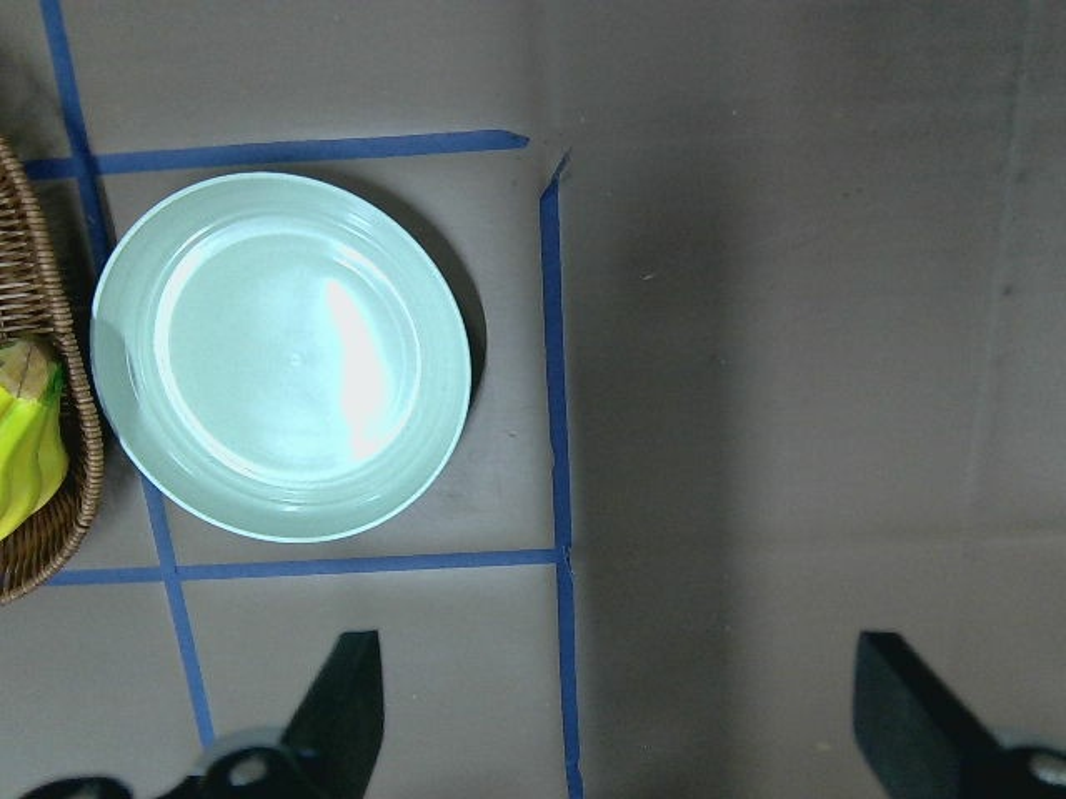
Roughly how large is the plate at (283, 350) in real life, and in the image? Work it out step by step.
Actual size ≈ 19.6 cm
Opposite edges: (92, 357), (468, 357)
Size in pixels = 468 - 92 = 376 px
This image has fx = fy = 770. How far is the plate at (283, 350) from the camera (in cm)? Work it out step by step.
Depth = focal length × actual size / size in pixels = 770 × 19.6 / 376 = 40.1 cm
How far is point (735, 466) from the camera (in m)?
0.443
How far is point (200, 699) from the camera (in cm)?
48.6
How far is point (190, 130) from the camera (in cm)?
38.8
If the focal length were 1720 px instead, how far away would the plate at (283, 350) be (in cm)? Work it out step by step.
Depth = focal length × actual size / size in pixels = 1720 × 19.6 / 376 = 89.7 cm
